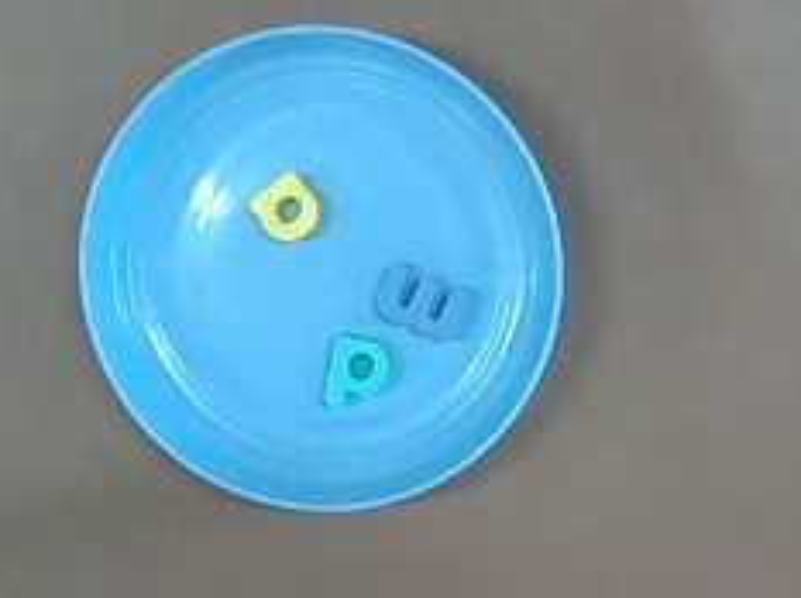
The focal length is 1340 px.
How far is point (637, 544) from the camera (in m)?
0.583
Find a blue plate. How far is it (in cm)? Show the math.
Location: (317, 256)
Edges: (80, 269), (562, 269)
Apparent size = 562 − 80 = 482 px
True size ≈ 19.6 cm
Distance from the camera = focal length × true size ÷ apparent size = 1340 × 19.6 ÷ 482 = 54.5 cm
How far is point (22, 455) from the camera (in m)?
0.579
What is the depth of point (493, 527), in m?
0.583
